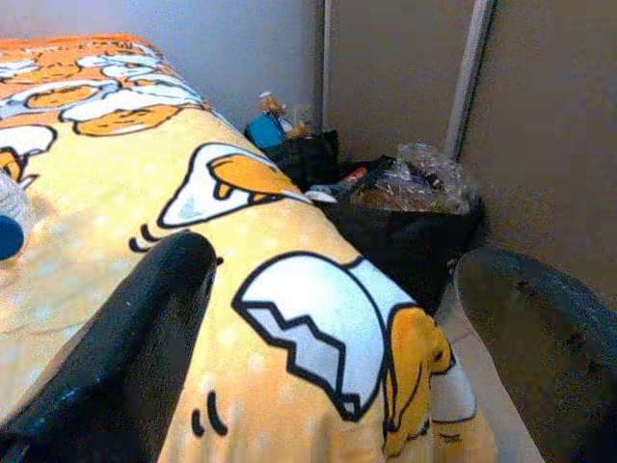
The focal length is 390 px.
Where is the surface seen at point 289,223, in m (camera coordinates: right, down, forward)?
(-0.015, -0.003, 0.329)

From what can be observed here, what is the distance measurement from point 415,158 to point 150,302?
99.8 centimetres

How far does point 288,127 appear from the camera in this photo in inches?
50.90

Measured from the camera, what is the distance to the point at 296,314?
258 mm

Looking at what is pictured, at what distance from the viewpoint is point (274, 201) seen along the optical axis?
358mm

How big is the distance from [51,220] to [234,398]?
212mm

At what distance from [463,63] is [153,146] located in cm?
77.4

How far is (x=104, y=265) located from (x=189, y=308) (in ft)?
0.731

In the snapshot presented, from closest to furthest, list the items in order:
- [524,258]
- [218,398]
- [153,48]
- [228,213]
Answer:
[524,258] → [218,398] → [228,213] → [153,48]

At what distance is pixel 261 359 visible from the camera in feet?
0.776

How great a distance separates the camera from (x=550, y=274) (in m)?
0.078

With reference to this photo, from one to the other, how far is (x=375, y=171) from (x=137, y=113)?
0.683 metres

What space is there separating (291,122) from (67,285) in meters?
1.127

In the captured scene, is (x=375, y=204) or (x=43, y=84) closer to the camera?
(x=43, y=84)

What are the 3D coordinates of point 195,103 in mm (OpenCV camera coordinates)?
(-174, -190, 605)

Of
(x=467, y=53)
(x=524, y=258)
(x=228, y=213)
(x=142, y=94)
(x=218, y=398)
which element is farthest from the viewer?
(x=467, y=53)

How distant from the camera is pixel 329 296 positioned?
10.78 inches

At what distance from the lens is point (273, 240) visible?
0.302 metres

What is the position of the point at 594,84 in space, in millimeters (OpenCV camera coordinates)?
(515, -255, 698)

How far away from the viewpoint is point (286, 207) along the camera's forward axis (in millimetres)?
353

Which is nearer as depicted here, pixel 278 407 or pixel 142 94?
pixel 278 407

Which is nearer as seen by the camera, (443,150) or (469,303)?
(469,303)

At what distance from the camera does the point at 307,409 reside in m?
0.236
